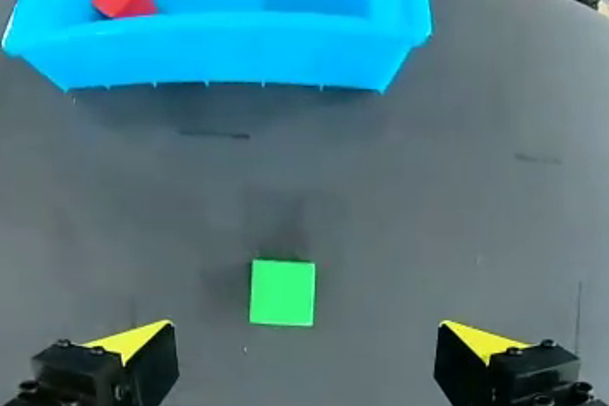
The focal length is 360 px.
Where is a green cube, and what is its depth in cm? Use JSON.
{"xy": [283, 285], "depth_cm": 16.0}
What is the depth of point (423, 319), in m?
0.191
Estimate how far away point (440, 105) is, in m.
0.212
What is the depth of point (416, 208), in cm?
20.0
